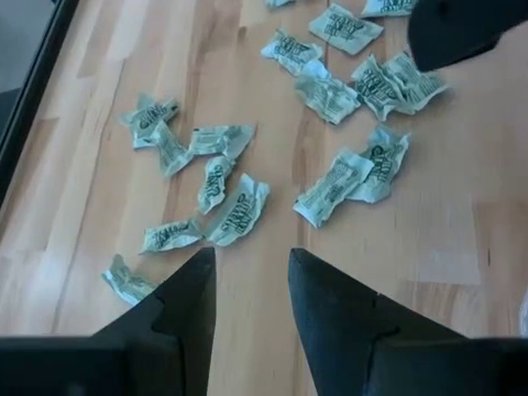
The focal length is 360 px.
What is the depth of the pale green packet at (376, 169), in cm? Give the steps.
Actual span ≈ 5.1 cm
Edges: (364, 200), (392, 131)
Apparent span = √((392 − 364)² + (200 − 131)²) = 74 px
Depth = focal length × actual span ÷ apparent span = 360 × 5.1 ÷ 74 = 24.8 cm
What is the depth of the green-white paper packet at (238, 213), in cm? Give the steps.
Actual span ≈ 5.5 cm
Edges: (218, 244), (260, 182)
Apparent span = √((260 − 218)² + (244 − 182)²) = 75 px
Depth = focal length × actual span ÷ apparent span = 360 × 5.5 ÷ 75 = 26.4 cm
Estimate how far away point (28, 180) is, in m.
0.401
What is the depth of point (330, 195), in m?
0.238
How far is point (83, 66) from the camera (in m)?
0.442
